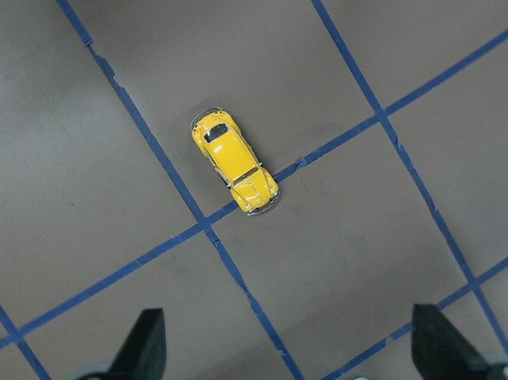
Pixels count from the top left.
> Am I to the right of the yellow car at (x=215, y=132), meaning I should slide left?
yep
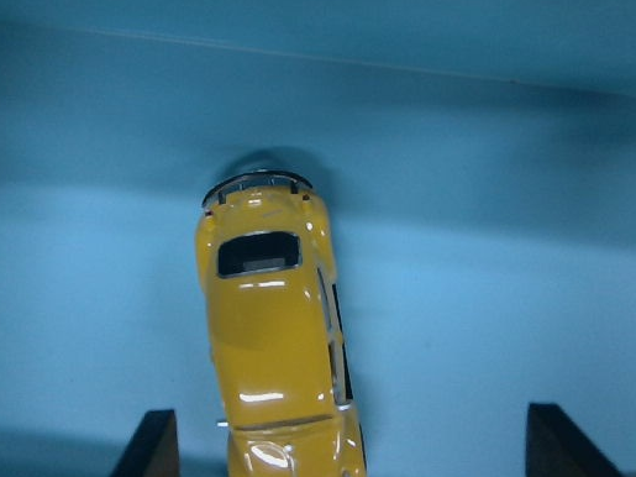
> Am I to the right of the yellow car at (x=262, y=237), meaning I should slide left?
yep
